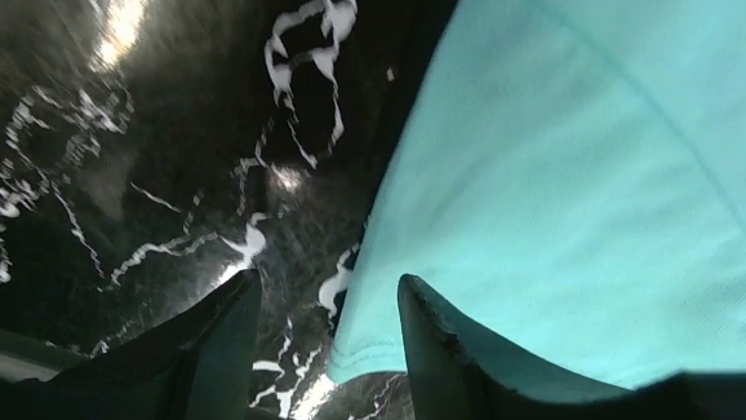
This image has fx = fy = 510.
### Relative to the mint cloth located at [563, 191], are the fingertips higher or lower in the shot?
Lower.

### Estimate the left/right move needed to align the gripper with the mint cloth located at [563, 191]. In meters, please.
0.072m to the right.

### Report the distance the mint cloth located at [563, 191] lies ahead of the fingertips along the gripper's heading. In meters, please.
Approximately 0.025m.

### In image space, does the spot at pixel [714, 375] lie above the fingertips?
No.

